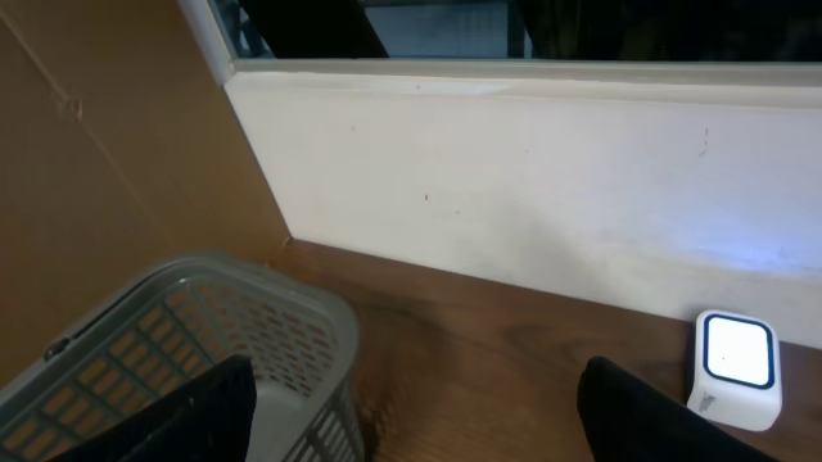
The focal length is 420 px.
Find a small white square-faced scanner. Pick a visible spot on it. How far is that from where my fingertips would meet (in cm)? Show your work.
Where the fingertips would meet: pixel (409, 378), depth ≈ 9.5 cm
Small white square-faced scanner: pixel (735, 398), depth ≈ 49.5 cm
Ahead = object depth − fingertip depth = 49.5 − 9.5 = 40.0 cm
Right of the fingertips ≈ 38.7 cm
Down from the fingertips ≈ 16.7 cm
Distance = √(ahead² + right² + down²) = √(40.0² + 38.7² + 16.7²) = 58.1 cm
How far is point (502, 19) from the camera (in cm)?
52.5
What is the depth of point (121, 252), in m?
0.602
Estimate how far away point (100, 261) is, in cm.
57.9
